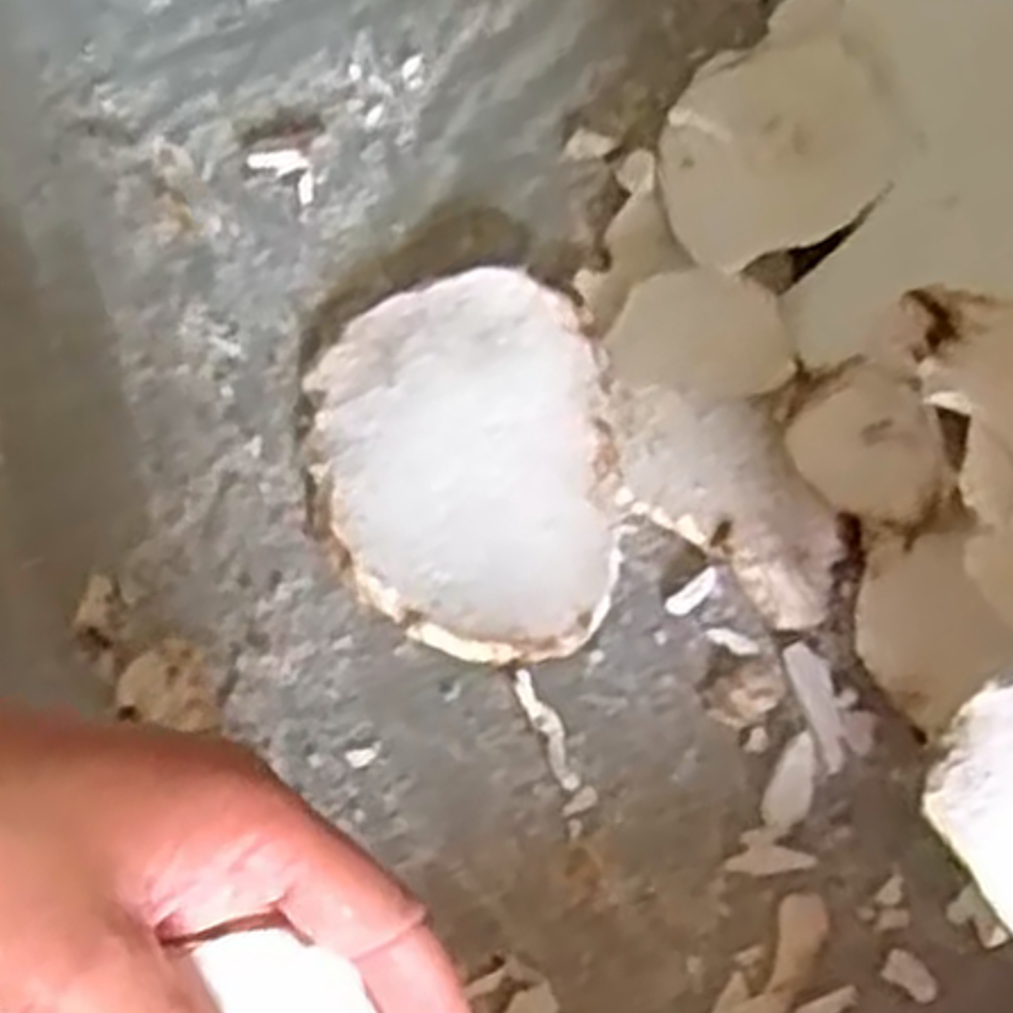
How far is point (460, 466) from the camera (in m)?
0.45
